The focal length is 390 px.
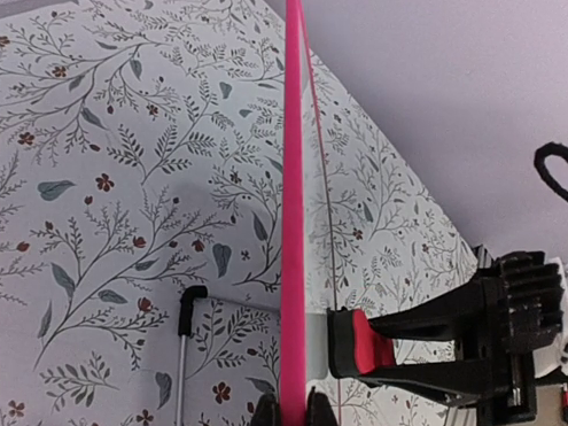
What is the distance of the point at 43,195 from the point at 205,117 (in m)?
0.21

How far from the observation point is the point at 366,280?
46.6 cm

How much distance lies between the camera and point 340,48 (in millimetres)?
700

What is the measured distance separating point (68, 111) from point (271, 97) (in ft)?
0.93

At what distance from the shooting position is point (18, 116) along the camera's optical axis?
28.3 centimetres

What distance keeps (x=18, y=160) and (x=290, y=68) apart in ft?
0.83

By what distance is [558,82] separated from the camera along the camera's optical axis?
52.7 centimetres

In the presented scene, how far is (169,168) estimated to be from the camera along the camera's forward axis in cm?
36.3

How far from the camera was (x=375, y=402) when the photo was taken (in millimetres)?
381

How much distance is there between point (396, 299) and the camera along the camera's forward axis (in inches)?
19.06

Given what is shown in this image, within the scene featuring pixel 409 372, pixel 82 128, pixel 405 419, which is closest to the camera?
pixel 409 372

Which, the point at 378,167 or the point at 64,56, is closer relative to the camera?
the point at 64,56

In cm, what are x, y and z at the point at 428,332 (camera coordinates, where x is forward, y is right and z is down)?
(22.9, 9.1, 7.6)

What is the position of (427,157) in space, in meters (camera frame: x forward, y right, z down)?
(0.722, 0.279, -0.107)

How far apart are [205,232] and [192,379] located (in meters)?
0.13

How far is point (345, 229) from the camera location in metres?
0.48

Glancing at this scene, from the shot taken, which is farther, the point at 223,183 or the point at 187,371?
the point at 223,183

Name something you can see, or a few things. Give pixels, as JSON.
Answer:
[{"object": "wire stand leg", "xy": [181, 384]}]
